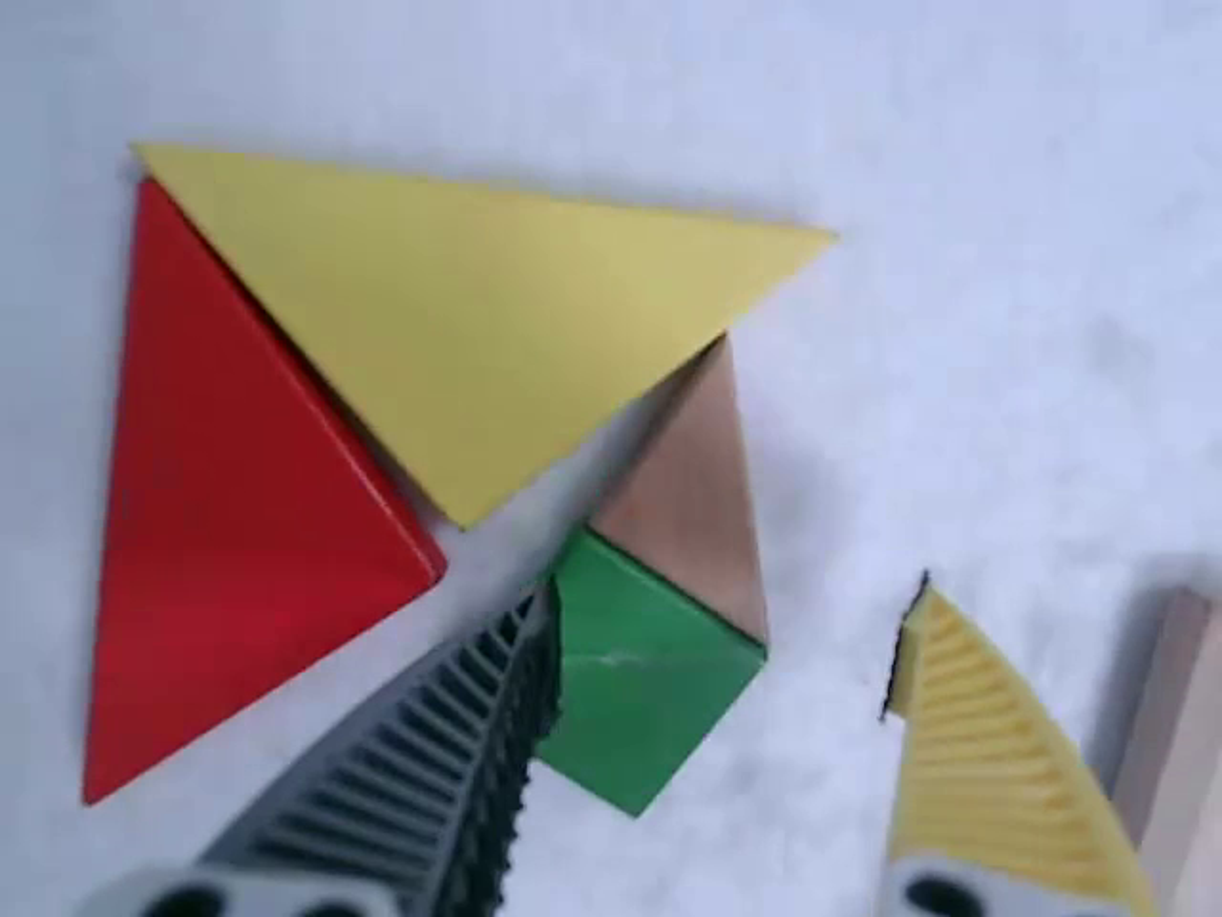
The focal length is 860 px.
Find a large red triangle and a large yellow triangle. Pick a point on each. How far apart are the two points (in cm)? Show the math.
Large red triangle: at (231, 497), depth ≈ 12.5 cm
Large yellow triangle: at (461, 325), depth ≈ 12.1 cm
Difference in the image plane ≈ 4.2 cm
Depth difference = 12.5 - 12.1 = 0.4 cm
Total distance = √(difference in the image plane² + depth difference²) = √(4.2² + 0.4²) = 4.2 cm
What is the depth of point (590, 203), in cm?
11.9
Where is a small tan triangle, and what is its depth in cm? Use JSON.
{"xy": [686, 493], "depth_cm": 12.5}
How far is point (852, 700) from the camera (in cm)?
14.6
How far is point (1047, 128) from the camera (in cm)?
12.7
